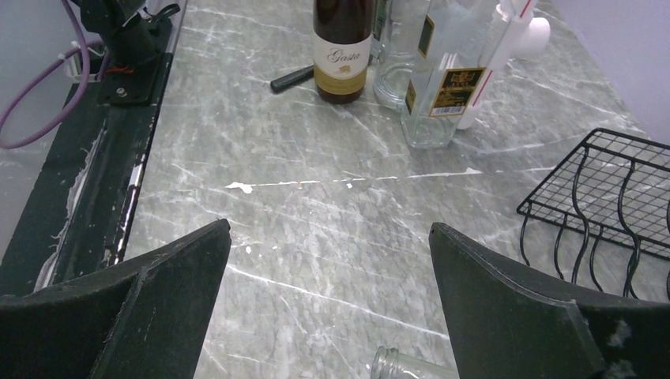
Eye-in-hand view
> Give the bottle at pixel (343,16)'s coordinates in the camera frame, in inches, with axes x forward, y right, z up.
[15.3, 0.1, 7.7]
